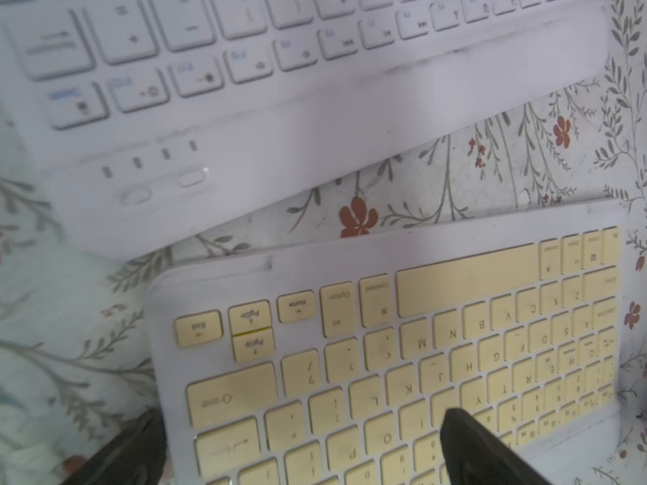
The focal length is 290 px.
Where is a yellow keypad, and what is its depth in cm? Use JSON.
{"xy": [295, 305], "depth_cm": 10.2}
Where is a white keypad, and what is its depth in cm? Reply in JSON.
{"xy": [50, 48], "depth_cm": 7.4}
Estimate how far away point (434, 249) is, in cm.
12.0
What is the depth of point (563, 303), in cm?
15.1
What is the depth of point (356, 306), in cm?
11.0
